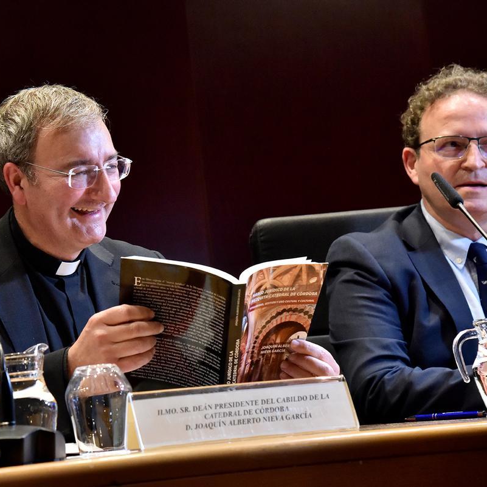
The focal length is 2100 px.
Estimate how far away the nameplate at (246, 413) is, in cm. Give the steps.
Endpoints: (136, 423), (352, 401)
Physical size: about 23.1 cm
Size in pixels = sqrt((352 - 136)^2 + (423 - 401)^2) = 217 px
Distance = focal length * physical size / size in pixels = 2100 * 23.1 / 217 = 223.5 cm
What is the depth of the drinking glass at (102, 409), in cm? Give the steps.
Endpoints: (98, 364), (98, 453)
Physical size: about 9.7 cm
Size in pixels = 453 - 364 = 89 px
Distance = focal length * physical size / size in pixels = 2100 * 9.7 / 89 = 228.9 cm
